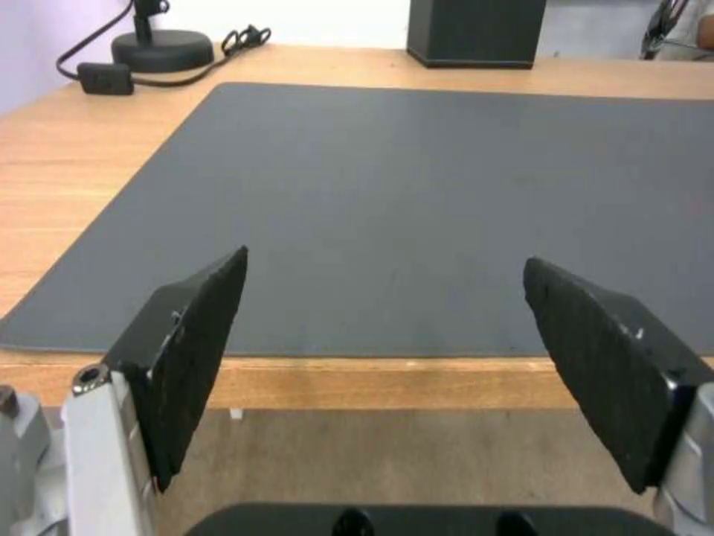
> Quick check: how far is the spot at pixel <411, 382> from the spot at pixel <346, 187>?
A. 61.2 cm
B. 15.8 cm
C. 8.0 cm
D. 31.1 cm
B. 15.8 cm
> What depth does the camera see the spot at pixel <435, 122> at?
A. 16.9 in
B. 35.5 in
A. 16.9 in
